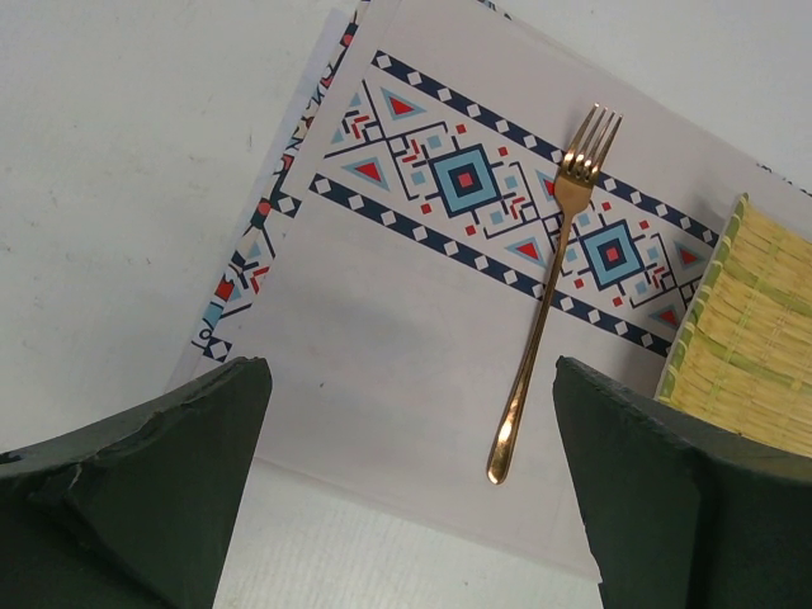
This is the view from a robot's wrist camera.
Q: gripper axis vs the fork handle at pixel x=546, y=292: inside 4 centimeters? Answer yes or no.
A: no
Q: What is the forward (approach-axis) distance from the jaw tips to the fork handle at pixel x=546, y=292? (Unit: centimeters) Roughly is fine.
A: 10 centimeters
